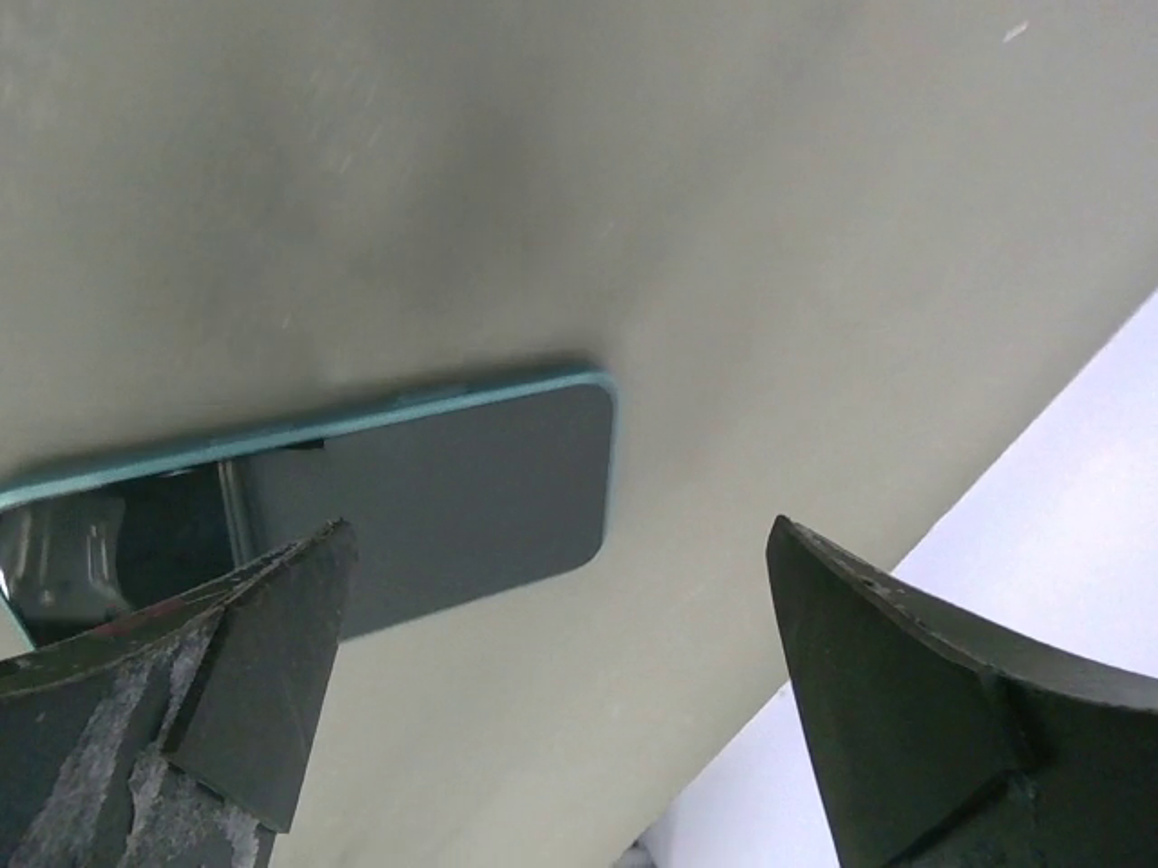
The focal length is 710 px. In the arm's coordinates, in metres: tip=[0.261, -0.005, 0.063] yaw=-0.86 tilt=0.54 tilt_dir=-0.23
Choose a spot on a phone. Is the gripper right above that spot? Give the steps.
Phone: pixel (473, 487)
Going straight down, the gripper lands at: (488, 436)
Error right in the image ~ -0.005 m
Error up in the image ~ -0.015 m
Image right, in the arm's axes = (cos(yaw), sin(yaw)) = (cos(-0.86), sin(-0.86)) = (0.652, -0.758)
Image up, in the arm's axes = (-sin(yaw), cos(yaw)) = (0.758, 0.652)
Move = error right * image right + error up * image up = -0.005 * (0.652, -0.758) + (-0.015) * (0.758, 0.652) = (-0.015, -0.006) m
Target = tip + move = (0.261, -0.005) + (-0.015, -0.006) = (0.246, -0.011) m
Distance to move = sqrt((-0.015)**2 + (-0.006)**2) = 0.016 m
Lined up (within 0.02 m)? 0.016 < 0.02, so yes
